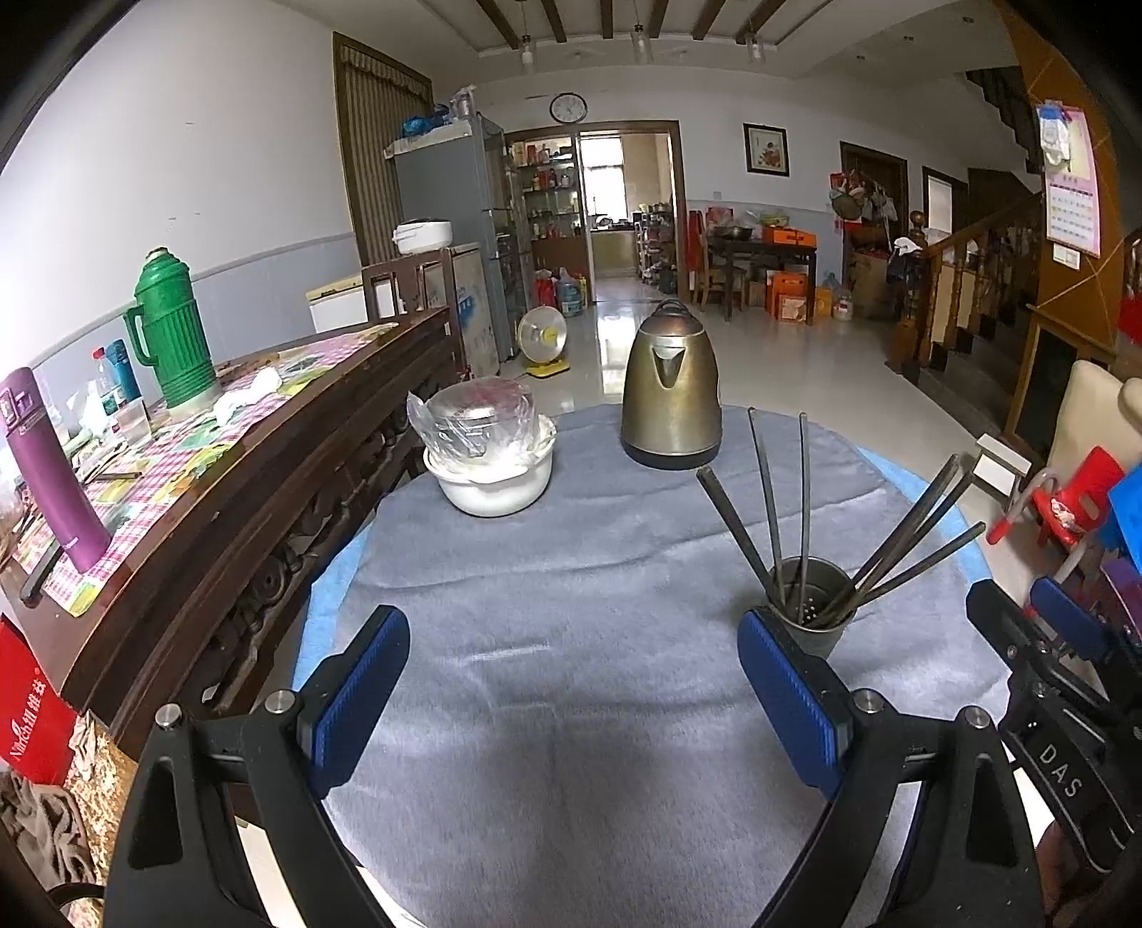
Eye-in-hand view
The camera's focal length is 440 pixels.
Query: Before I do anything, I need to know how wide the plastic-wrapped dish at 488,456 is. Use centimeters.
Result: 17.9
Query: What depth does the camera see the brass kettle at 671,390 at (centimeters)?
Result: 57.1
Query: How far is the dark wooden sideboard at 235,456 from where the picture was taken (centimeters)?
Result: 38.3
